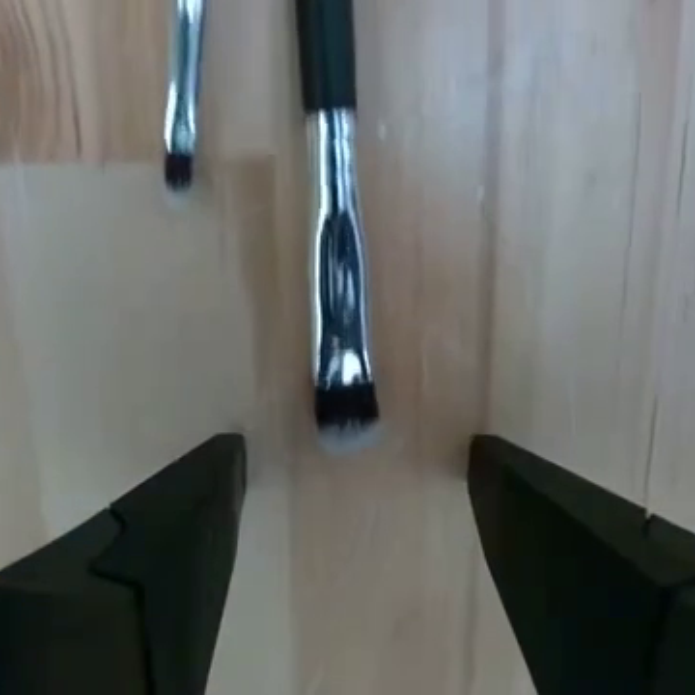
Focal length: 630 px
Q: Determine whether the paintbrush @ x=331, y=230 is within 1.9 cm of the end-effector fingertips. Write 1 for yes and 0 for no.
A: 0
